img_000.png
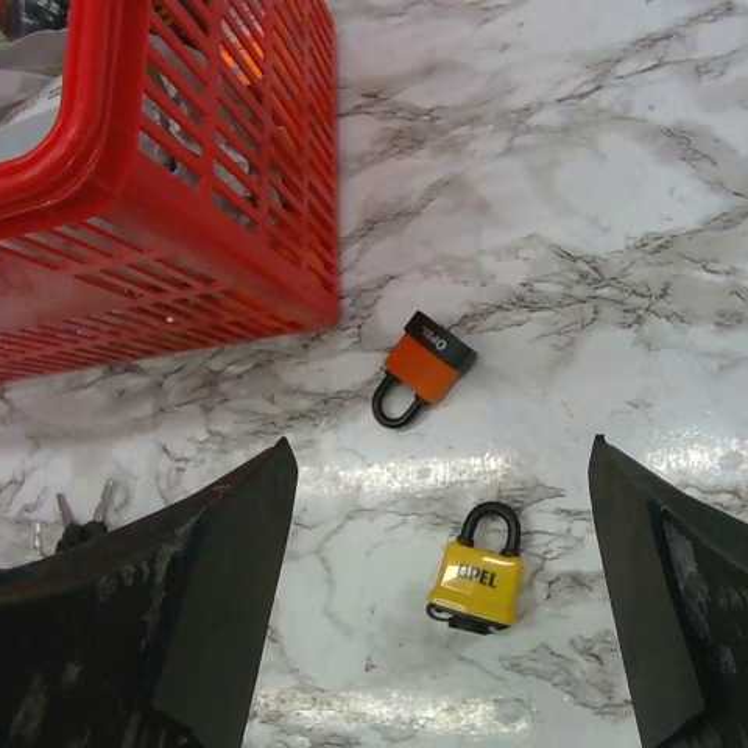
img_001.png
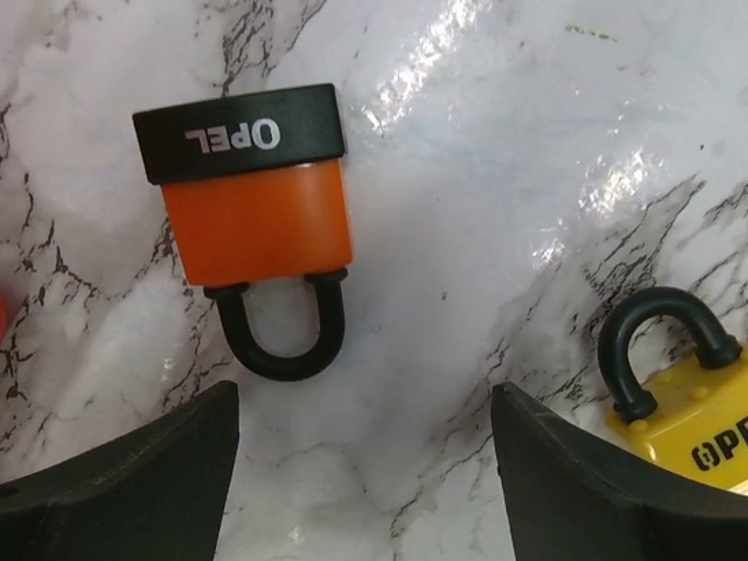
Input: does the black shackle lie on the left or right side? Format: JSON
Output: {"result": "right"}
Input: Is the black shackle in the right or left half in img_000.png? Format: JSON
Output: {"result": "right"}
